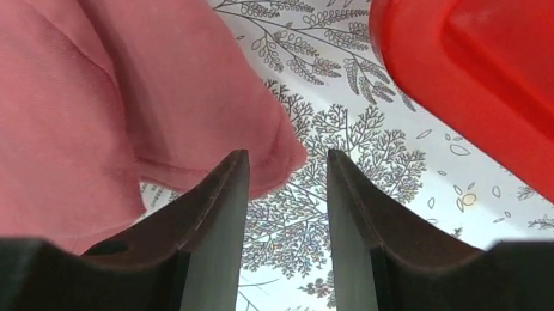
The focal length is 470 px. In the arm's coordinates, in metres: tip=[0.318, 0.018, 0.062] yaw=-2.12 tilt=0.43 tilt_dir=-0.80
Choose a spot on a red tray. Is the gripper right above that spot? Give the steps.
Red tray: pixel (523, 11)
Spot straight below the gripper: (276, 101)
Error right in the picture ≈ 0.098 m
Error up in the picture ≈ 0.033 m
Picture right, in the arm's axes = (cos(yaw), sin(yaw)) = (cos(-2.12), sin(-2.12)) = (-0.522, -0.853)
Picture up, in the arm's axes = (-sin(yaw), cos(yaw)) = (0.853, -0.522)
Move = error right × picture right + error up × picture up = 0.098 × (-0.522, -0.853) + 0.033 × (0.853, -0.522) = (-0.023, -0.101) m
Target = tip + move = (0.318, 0.018) + (-0.023, -0.101) = (0.295, -0.083) m
Length of the move = √((-0.023)² + (-0.101)²) = 0.104 m
Lined up (within 0.02 m)? 0.104 ≥ 0.02, so no
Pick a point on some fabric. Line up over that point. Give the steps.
Fabric: pixel (77, 73)
Spot straight below the gripper: (276, 101)
Error right in the picture ≈ -0.065 m
Error up in the picture ≈ 0.024 m
Picture right, in the arm's axes = (cos(yaw), sin(yaw)) = (cos(-2.12), sin(-2.12)) = (-0.522, -0.853)
Picture up, in the arm's axes = (-sin(yaw), cos(yaw)) = (0.853, -0.522)
Move = error right × picture right + error up × picture up = -0.065 × (-0.522, -0.853) + 0.024 × (0.853, -0.522) = (0.054, 0.043) m
Target = tip + move = (0.318, 0.018) + (0.054, 0.043) = (0.372, 0.061) m
Length of the move = √(0.054² + 0.043²) = 0.069 m
Lined up already (within 0.02 m)? 0.069 ≥ 0.02, so no
